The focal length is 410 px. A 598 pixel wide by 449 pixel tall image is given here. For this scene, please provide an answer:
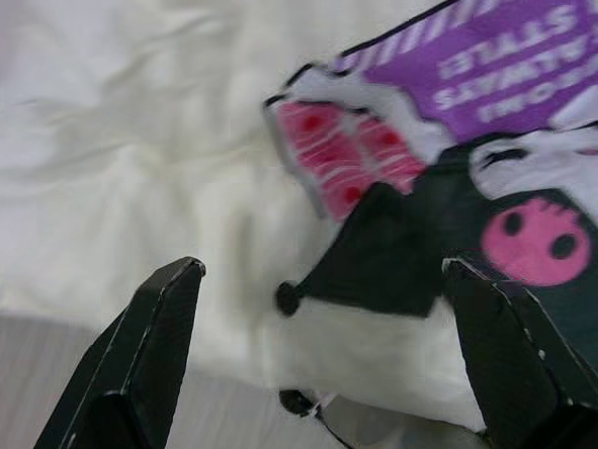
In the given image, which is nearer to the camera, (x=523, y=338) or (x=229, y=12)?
(x=523, y=338)

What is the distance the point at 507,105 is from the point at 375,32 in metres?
0.07

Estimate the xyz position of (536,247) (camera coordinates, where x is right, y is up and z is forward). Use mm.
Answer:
(103, -10, 177)

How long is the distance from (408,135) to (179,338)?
0.17m

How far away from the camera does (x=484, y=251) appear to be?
0.611ft

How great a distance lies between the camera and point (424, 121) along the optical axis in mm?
211

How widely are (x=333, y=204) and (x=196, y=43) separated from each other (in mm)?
106

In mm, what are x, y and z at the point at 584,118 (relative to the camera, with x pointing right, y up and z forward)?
(131, 49, 187)

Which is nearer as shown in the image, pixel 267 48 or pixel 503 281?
pixel 503 281

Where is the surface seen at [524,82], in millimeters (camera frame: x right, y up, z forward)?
(108, 68, 196)

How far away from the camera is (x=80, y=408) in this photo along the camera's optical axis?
6.3 cm

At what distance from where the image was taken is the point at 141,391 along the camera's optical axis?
6.8 cm

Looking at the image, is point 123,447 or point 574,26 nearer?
point 123,447

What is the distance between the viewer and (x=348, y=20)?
0.668ft

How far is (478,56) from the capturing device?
0.652 feet

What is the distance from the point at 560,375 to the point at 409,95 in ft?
0.56

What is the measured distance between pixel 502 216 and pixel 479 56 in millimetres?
79

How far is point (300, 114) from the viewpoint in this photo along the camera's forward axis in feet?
0.71

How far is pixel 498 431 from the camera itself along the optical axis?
80mm

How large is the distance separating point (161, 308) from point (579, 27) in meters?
0.21

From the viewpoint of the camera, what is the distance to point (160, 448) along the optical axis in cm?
7.9
